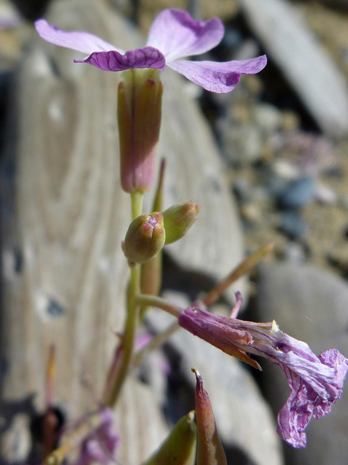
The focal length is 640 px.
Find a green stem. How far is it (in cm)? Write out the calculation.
Location: (130, 313)
Endpoints: (113, 406), (141, 192)
Span in pixels = √((141 - 113)² + (406 - 192)²) = 216 px
Physical span ≈ 1.9 cm
Depth = focal length · physical span / span in pixels = 640 · 1.9 / 216 = 5.6 cm
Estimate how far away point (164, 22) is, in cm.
5.9
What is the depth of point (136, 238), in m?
0.048
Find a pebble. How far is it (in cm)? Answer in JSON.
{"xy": [298, 193], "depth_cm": 14.2}
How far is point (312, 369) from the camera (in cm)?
4.4
